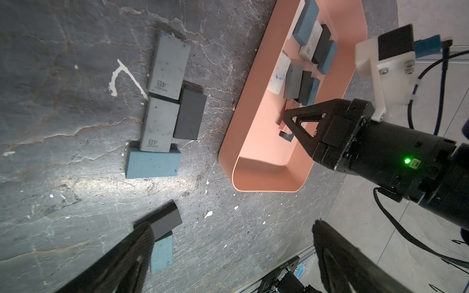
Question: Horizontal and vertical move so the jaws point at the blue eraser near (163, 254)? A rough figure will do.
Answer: left by 3 in; down by 4 in

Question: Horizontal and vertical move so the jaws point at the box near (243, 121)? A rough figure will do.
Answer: right by 0 in; up by 1 in

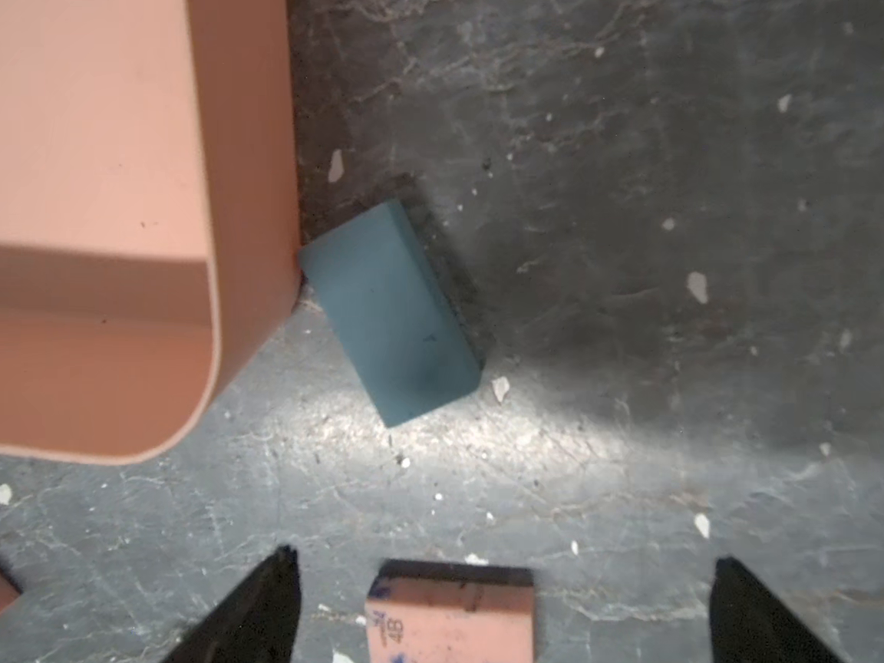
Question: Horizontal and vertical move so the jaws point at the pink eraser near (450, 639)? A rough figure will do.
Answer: left by 1 in; down by 2 in

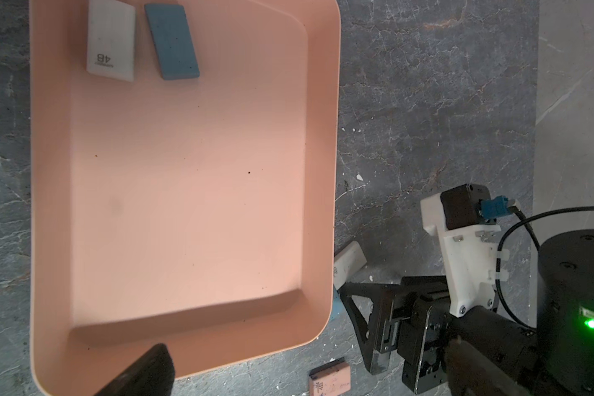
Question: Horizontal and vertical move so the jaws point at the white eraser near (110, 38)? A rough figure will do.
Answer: left by 5 in; up by 4 in

